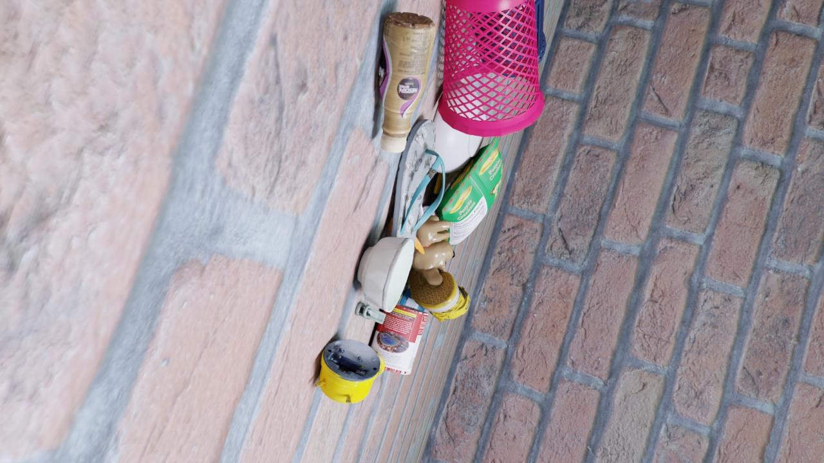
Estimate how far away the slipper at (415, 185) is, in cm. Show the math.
Opposite edges: (430, 119), (414, 249)
Physical size across the view ≈ 21.2 cm
Size in the image = √((430 − 414)² + (249 − 119)²) = 131 px
Focal length ≈ 590 px
Depth = focal length × physical size ÷ size in the image = 590 × 21.2 ÷ 131 = 95.5 cm
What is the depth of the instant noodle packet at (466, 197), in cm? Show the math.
Opposite edges: (499, 137), (439, 217)
Physical size across the view ≈ 20.7 cm
Size in the image = √((499 − 439)² + (217 − 137)²) = 100 px
Depth = focal length × physical size ÷ size in the image = 590 × 20.7 ÷ 100 = 122.1 cm
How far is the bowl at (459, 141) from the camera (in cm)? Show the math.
Opposite edges: (434, 119), (480, 146)
Physical size across the view ≈ 10.3 cm
Size in the image = √((480 − 434)² + (146 − 119)²) = 53 px
Depth = focal length × physical size ÷ size in the image = 590 × 10.3 ÷ 53 = 114.7 cm
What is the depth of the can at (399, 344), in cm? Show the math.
Opposite edges: (407, 307), (387, 370)
Physical size across the view ≈ 12.4 cm
Size in the image = √((407 − 387)² + (370 − 307)²) = 66 px
Depth = focal length × physical size ÷ size in the image = 590 × 12.4 ÷ 66 = 110.8 cm
